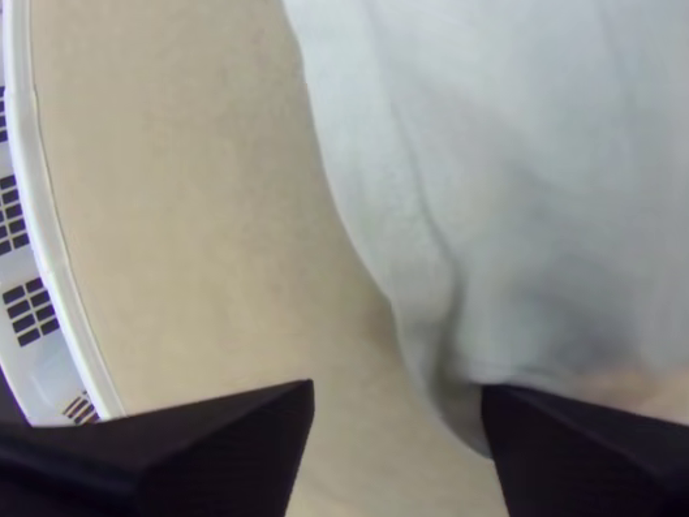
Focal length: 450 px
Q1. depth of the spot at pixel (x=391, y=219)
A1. approx. 11.4 centimetres

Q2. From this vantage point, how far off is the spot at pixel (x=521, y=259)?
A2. approx. 9.8 centimetres

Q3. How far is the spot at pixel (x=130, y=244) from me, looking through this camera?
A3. approx. 18.3 centimetres

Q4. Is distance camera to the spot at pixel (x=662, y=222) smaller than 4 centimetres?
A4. no

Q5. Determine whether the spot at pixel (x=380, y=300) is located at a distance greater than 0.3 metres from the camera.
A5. no

